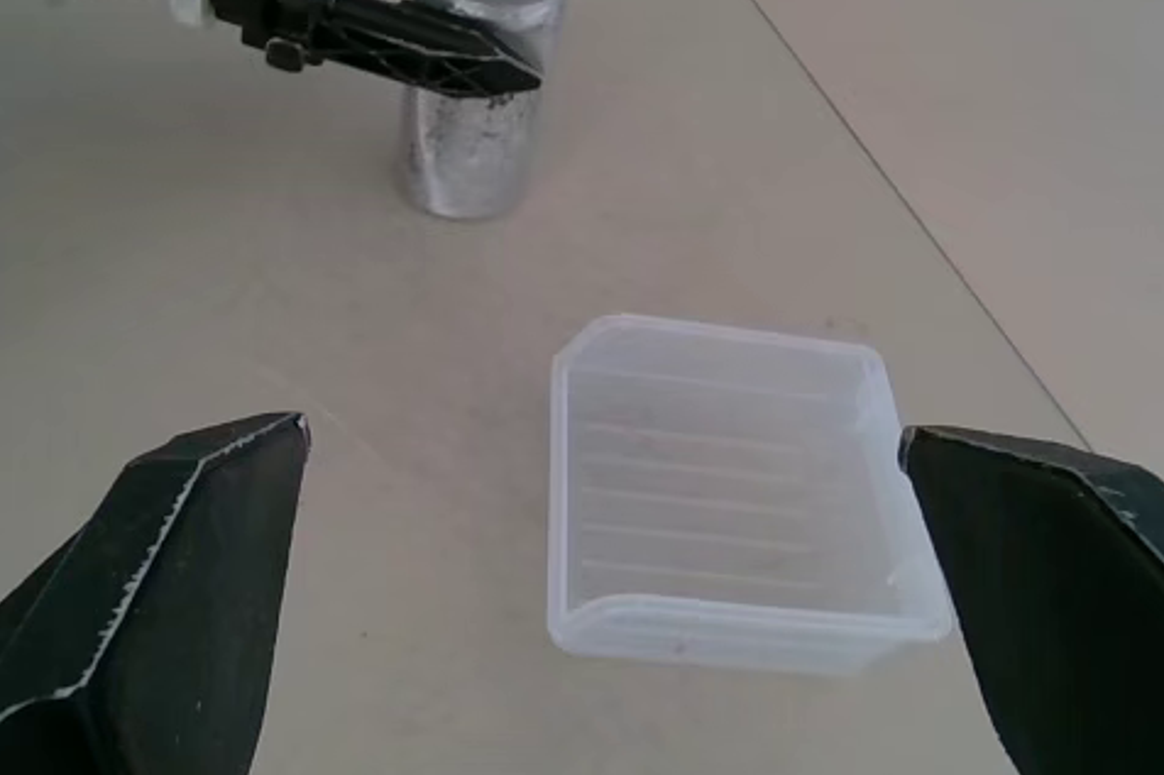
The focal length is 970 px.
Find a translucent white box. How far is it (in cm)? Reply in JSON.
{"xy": [712, 629], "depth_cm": 28.5}
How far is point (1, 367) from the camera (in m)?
0.31
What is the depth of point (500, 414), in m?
0.33
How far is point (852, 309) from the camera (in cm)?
39.7
